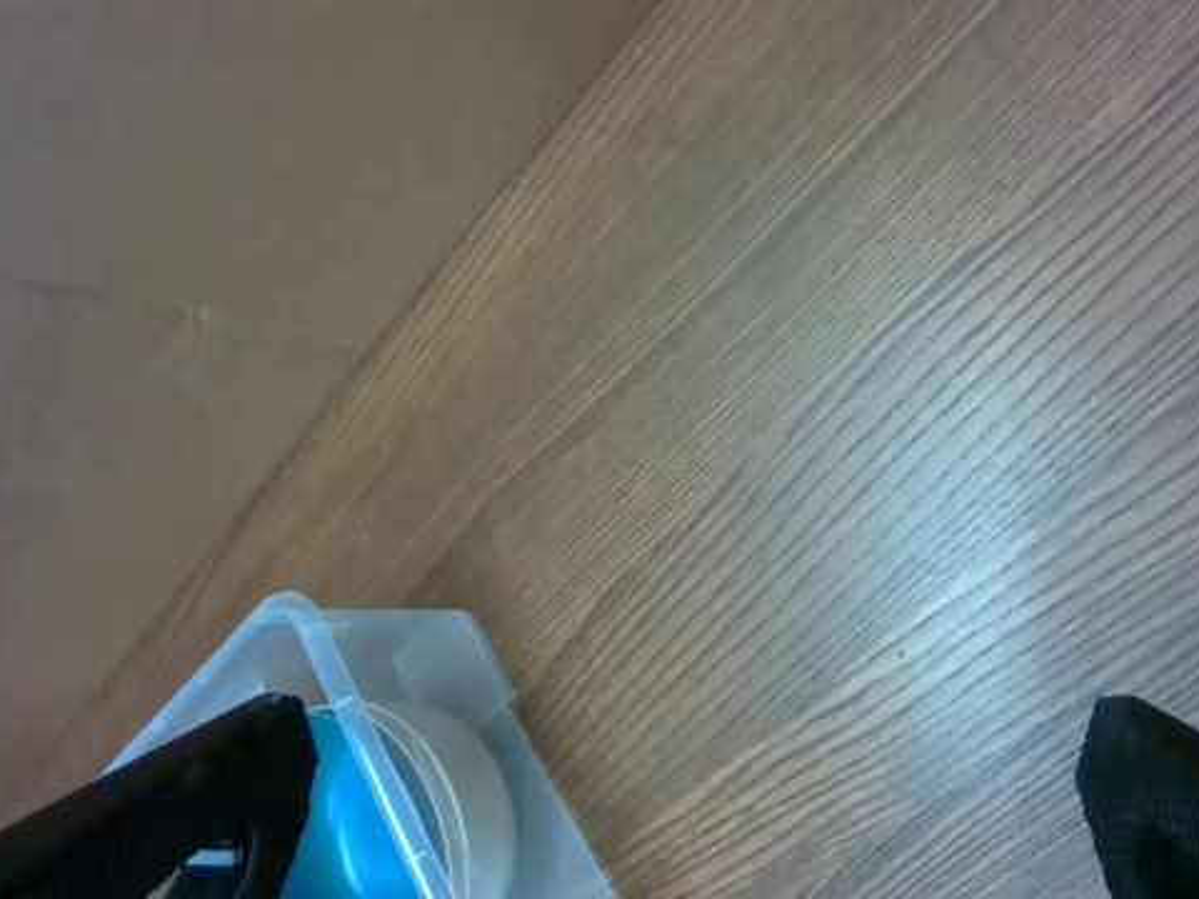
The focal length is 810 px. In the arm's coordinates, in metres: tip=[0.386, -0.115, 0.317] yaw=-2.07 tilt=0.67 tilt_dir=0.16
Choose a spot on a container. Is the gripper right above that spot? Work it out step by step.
Container: at (318, 648)
Going straight down, the gripper lands at: (984, 570)
Error right in the picture ≈ -0.299 m
Error up in the picture ≈ -0.041 m
Picture right, in the arm's axes = (cos(yaw), sin(yaw)) = (cos(-2.07), sin(-2.07)) = (-0.479, -0.878)
Picture up, in the arm's axes = (-sin(yaw), cos(yaw)) = (0.878, -0.479)
Move = error right · picture right + error up · picture up = -0.299 · (-0.479, -0.878) + (-0.041) · (0.878, -0.479) = (0.107, 0.282) m
Target = tip + move = (0.386, -0.115) + (0.107, 0.282) = (0.493, 0.167) m
Distance to move = √(0.107² + 0.282²) = 0.302 m
Lined up (within 0.02 m)? 0.302 ≥ 0.02, so no
